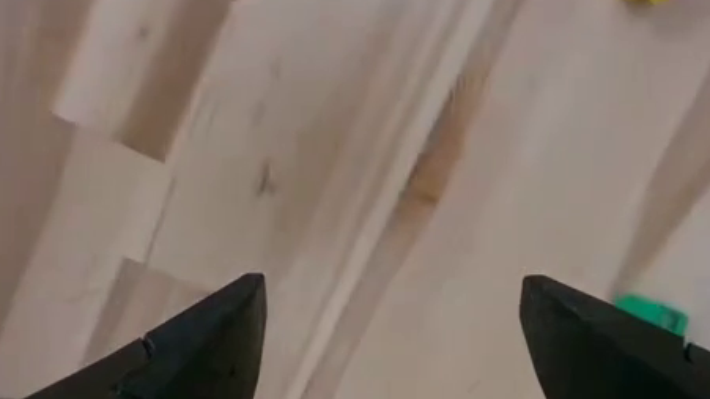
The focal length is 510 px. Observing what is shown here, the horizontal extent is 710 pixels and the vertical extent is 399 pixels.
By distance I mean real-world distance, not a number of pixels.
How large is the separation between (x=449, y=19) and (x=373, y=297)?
4.52 inches

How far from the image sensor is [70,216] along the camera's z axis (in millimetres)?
191

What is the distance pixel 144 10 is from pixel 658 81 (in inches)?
8.13

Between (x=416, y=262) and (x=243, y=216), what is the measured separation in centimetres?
7.3

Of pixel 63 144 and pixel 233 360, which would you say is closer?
pixel 233 360

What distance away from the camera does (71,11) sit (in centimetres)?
18.1

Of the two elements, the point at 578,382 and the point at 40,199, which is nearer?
the point at 578,382

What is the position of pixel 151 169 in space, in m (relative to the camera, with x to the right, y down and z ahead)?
(-0.078, -0.011, 0.193)

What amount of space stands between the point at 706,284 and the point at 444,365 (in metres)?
0.127

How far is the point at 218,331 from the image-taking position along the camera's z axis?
0.247ft

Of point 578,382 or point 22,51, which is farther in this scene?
point 22,51

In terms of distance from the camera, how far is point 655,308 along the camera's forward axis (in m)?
0.226

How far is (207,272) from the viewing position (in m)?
0.202

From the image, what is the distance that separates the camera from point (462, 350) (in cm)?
22.2

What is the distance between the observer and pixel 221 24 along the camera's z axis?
18.9 cm

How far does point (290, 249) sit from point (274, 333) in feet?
0.119

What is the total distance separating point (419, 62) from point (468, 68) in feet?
0.065

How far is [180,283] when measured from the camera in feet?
0.660

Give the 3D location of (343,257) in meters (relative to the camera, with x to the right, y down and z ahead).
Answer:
(-0.005, 0.024, 0.209)

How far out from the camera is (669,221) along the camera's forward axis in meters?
0.226

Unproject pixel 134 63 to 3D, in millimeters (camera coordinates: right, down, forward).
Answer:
(-81, -50, 187)
